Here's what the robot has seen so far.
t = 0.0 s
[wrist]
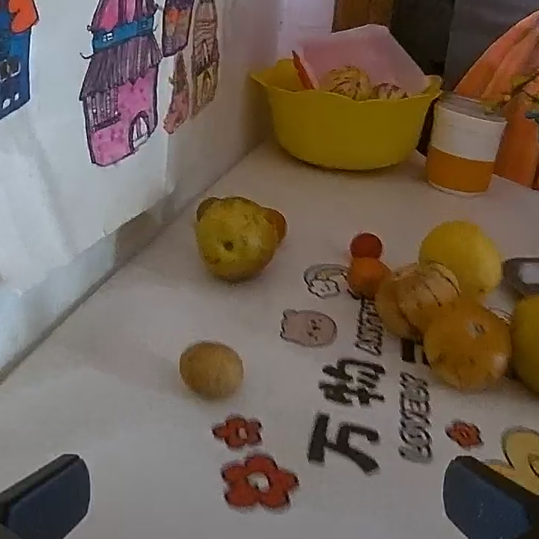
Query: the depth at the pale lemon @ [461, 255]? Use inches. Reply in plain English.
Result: The pale lemon @ [461, 255] is at a depth of 13.4 in.
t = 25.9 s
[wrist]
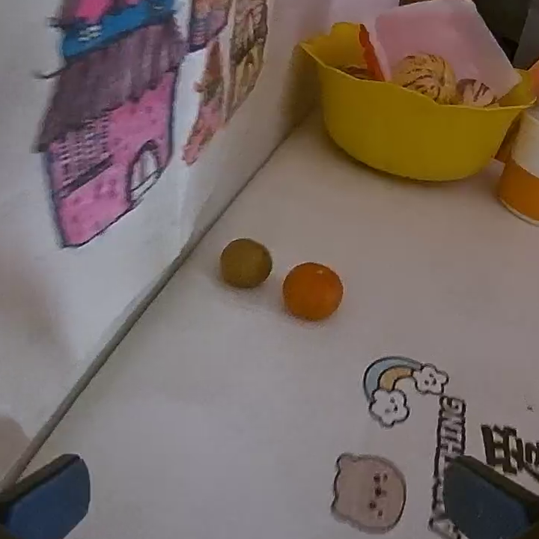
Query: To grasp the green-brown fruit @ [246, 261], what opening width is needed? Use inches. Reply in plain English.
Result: The real width of the green-brown fruit @ [246, 261] is roughly 1.2 in.
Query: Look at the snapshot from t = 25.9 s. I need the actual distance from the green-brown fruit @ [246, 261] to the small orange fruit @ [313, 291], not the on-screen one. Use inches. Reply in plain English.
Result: A string stretched from the green-brown fruit @ [246, 261] to the small orange fruit @ [313, 291] would measure 1.6 in.
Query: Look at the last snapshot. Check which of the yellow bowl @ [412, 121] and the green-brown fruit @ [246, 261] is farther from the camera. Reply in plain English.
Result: Comparing the green-brown fruit @ [246, 261] and the yellow bowl @ [412, 121], the more distant object is the yellow bowl.
